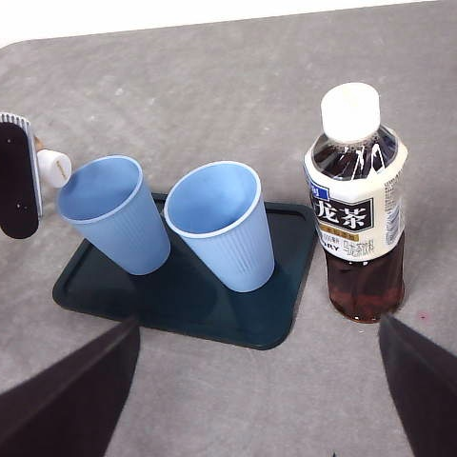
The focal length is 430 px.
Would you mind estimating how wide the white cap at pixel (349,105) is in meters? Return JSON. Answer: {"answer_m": 0.030}
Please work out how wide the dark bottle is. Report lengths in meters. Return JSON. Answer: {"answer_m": 0.055}
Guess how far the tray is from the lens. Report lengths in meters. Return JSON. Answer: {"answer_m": 0.417}
